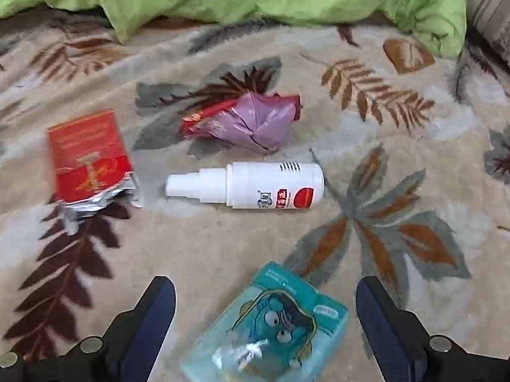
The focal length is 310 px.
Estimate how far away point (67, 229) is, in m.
0.165
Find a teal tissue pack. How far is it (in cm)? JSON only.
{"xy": [268, 344], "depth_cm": 13.3}
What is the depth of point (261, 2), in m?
0.403
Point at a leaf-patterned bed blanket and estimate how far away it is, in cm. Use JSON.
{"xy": [446, 145], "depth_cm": 29.0}
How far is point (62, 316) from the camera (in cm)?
13.6
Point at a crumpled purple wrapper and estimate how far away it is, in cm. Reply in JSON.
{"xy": [252, 122], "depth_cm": 20.6}
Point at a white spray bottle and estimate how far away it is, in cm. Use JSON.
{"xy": [252, 186], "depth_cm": 18.8}
